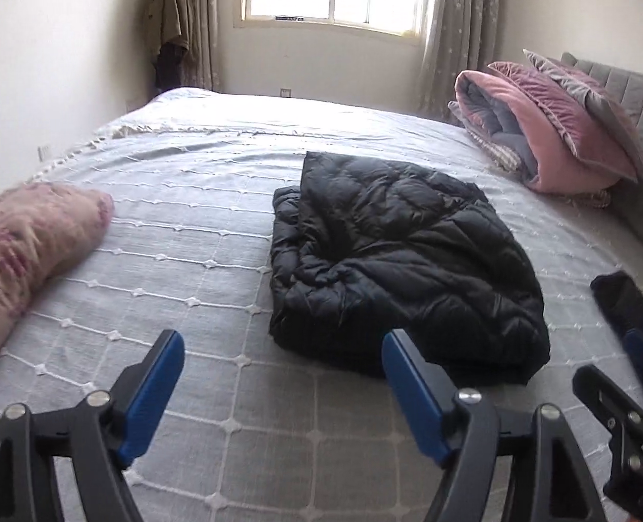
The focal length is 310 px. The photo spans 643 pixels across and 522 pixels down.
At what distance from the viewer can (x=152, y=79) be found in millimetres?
1754

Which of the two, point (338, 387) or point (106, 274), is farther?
point (106, 274)

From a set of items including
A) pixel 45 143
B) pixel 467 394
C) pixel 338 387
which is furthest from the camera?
pixel 45 143

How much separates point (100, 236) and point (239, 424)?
331mm

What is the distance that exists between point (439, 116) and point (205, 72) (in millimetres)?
1758

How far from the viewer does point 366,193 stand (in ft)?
1.112

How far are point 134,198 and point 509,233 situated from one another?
594 millimetres

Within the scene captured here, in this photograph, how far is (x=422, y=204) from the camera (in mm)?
330

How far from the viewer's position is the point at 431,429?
76 millimetres

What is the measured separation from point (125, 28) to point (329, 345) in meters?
2.178

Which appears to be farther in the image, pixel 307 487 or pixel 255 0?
pixel 255 0

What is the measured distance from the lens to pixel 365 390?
0.876 ft

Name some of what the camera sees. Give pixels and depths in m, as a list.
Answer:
- black puffer jacket [400,258]: 0.276 m
- bed [202,189]: 0.528 m

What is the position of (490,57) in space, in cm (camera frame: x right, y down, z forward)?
(139.7, -155.6, 181.7)

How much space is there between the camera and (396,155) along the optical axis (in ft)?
2.685

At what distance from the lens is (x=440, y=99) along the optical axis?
6.573ft

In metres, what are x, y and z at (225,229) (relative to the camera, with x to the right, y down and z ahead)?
(-0.140, -0.047, 0.444)

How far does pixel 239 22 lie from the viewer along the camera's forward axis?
1.732 metres
